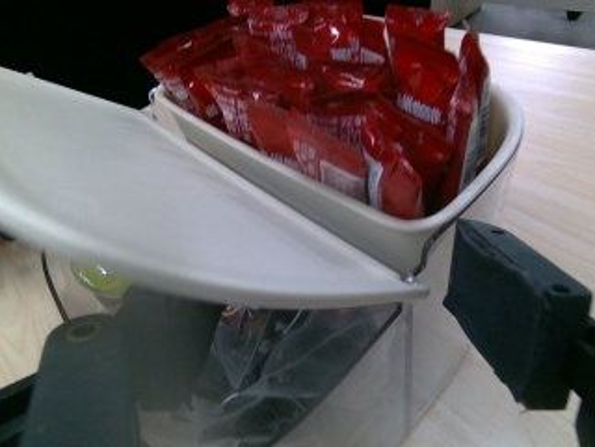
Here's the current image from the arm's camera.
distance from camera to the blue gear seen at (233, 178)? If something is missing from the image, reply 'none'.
none
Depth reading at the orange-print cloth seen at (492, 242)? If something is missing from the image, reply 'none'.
none
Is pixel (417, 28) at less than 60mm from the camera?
nope
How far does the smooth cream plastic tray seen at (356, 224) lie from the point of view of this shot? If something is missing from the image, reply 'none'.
109mm
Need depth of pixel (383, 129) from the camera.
111mm
